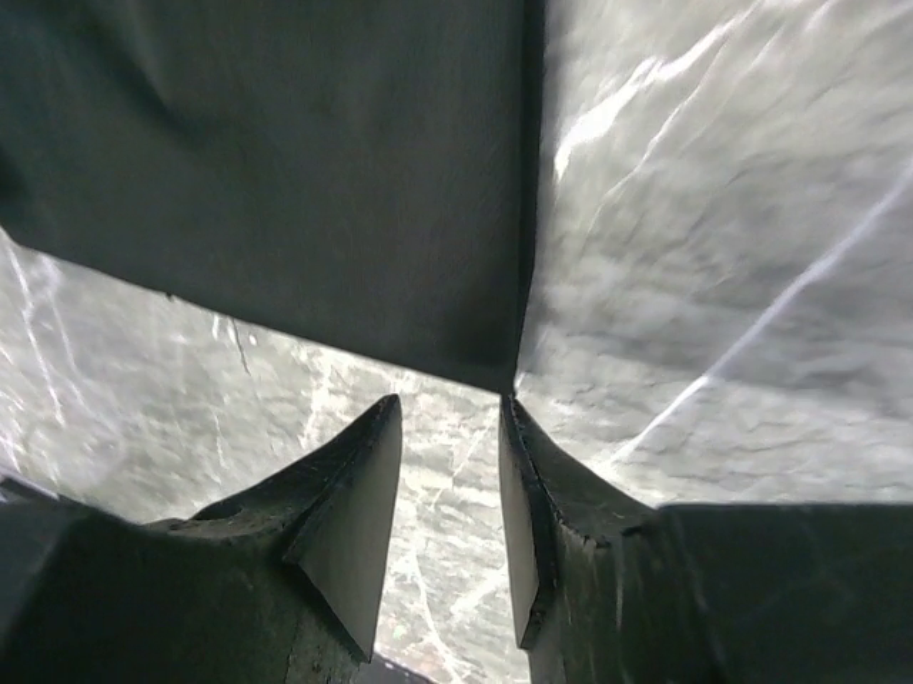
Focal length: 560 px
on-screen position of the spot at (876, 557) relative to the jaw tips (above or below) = below
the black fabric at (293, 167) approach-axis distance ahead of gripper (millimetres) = 63
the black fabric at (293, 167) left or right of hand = left
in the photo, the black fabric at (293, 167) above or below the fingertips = above
